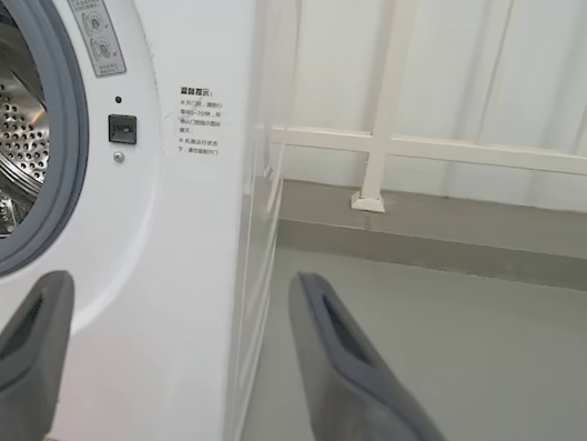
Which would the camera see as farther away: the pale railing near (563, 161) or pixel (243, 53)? The pale railing near (563, 161)
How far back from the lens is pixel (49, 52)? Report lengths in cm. Roughly 38.8 cm
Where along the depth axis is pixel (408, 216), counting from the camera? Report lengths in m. Roughly 1.395 m
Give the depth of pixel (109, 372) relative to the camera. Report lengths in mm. Roughly 484 mm
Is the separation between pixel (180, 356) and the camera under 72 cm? Yes
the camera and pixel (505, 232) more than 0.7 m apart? Yes
